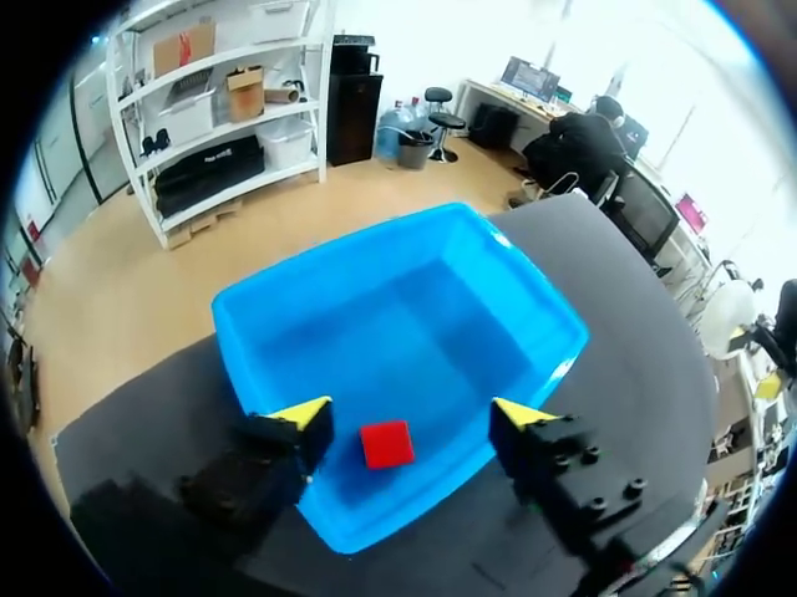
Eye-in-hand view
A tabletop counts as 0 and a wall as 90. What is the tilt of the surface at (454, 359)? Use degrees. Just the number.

0

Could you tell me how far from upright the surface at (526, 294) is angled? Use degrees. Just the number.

3

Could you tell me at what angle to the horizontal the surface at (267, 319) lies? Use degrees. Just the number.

86

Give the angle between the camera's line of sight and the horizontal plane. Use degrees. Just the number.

55

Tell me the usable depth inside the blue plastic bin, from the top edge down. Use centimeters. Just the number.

7.0

